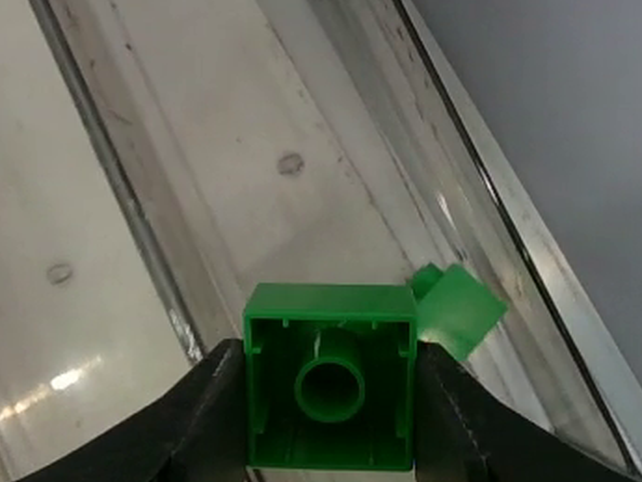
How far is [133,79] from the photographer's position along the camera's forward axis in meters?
0.24

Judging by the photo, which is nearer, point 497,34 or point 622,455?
point 497,34

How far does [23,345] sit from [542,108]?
0.17 m

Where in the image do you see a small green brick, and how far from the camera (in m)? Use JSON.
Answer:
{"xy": [330, 369], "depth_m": 0.139}

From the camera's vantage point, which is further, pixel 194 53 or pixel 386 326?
pixel 194 53

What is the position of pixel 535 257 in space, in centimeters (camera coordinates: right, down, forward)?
(6.8, 0.5, 23.1)

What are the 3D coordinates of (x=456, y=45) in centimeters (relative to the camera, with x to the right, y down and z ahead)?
(4.2, -6.1, 22.9)

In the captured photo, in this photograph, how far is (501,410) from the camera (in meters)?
0.10

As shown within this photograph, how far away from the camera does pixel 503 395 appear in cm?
22.5

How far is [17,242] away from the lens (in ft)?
0.76

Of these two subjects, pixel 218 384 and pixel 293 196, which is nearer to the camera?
pixel 218 384

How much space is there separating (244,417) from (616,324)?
13.8 centimetres

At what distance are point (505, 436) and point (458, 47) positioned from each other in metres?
0.16

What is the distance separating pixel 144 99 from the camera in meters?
0.23

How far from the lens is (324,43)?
0.784ft

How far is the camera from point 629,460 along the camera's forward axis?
0.23 metres

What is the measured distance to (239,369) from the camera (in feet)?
0.43

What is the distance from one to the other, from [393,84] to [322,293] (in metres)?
0.11
